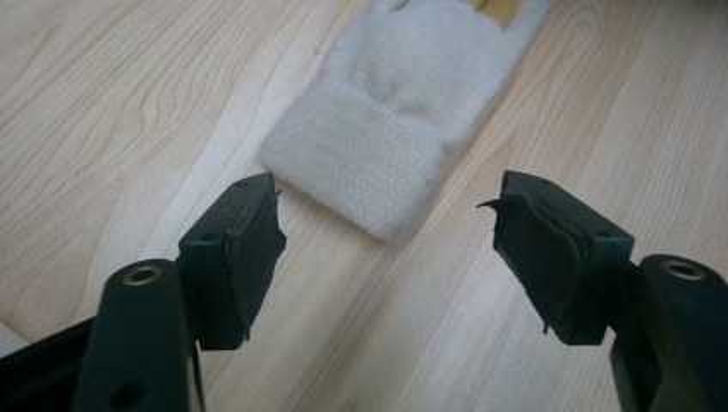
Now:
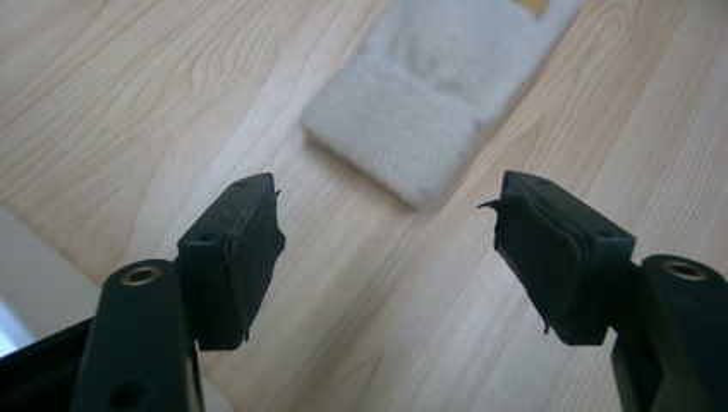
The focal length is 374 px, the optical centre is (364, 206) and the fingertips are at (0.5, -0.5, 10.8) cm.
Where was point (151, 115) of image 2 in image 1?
[101, 158]
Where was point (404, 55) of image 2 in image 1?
[364, 79]
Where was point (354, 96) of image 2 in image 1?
[313, 127]
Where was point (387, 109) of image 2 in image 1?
[348, 138]
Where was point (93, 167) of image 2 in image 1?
[39, 219]
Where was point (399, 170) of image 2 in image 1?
[363, 205]
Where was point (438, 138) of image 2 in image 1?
[404, 166]
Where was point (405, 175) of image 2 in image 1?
[370, 209]
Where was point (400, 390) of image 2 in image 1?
out of view
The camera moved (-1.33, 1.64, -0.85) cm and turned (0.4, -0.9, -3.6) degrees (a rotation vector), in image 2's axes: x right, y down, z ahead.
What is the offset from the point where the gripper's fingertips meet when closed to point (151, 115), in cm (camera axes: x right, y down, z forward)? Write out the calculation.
Match in image 1: (101, 158)
Lens distortion: small
Corrected for the turn = (101, 158) rotated by (-0.4, 0.9, 3.6) degrees = (113, 145)
Shift in x = 113 - 151 = -38 px
Pixels from centre = 113 - 364 = -251 px
Depth = (focal length * move right - pixels from centre * move ahead) / shift = (374 * (-1.33) - (-251) * (-0.85)) / (-38) = (-497.42 - 213.35) / (-38) = -710.77 / (-38) = 18.7 cm
Right of the camera = (x - centre x) * depth / focal length = (151 - 364) * 18.7 / 374 = -10.7 cm
Down from the camera = (y - centre y) * depth / focal length = (115 - 206) * 18.7 / 374 = -4.5 cm
Offset = (right, down, depth) - fingertips = (-10.7, -4.5, 18.7) - (0.5, -0.5, 10.8) = (-11.2, -4.0, 7.9) cm
Between the fingers? no
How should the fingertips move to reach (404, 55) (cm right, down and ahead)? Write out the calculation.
Match in image 1: (364, 79)
Lens distortion: small
Corrected for the turn = (364, 79) rotated by (-0.4, 0.9, 3.6) degrees = (378, 82)
Shift in y = 82 - 55 = 27 px
Pixels from centre = 82 - 206 = -124 px
Depth = (focal length * move down - pixels from centre * move ahead) / shift = (374 * 1.64 - (-124) * (-0.85)) / 27 = (613.36 - 105.4) / 27 = 507.96 / 27 = 18.8 cm
Right of the camera = (x - centre x) * depth / focal length = (404 - 364) * 18.8 / 374 = 2.0 cm
Down from the camera = (y - centre y) * depth / focal length = (55 - 206) * 18.8 / 374 = -7.6 cm
Offset = (right, down, depth) - fingertips = (2.0, -7.6, 18.8) - (0.5, -0.5, 10.8) = (1.5, -7.1, 8.0) cm
Between the fingers? no
